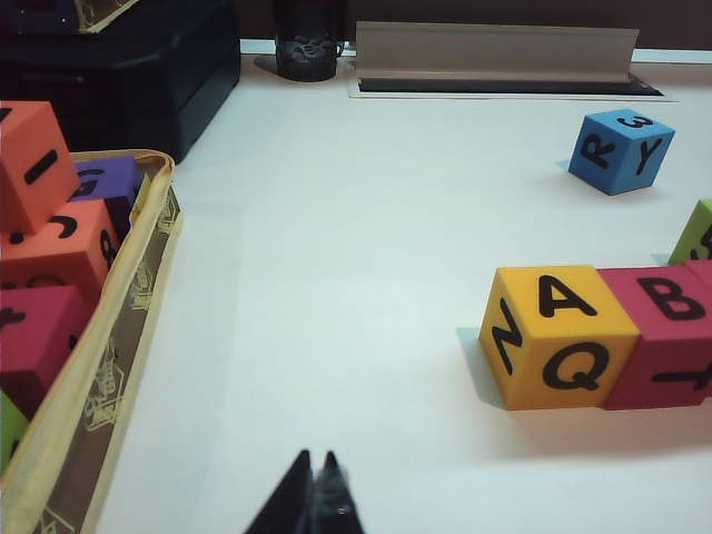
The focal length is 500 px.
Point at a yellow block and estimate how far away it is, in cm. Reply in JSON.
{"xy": [557, 334], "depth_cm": 22.0}
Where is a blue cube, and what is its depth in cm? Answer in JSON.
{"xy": [621, 145], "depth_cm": 40.0}
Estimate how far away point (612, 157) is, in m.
0.409
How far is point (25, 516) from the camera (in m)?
0.149
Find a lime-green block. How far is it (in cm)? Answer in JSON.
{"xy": [693, 245], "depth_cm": 32.4}
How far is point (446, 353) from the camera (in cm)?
27.6
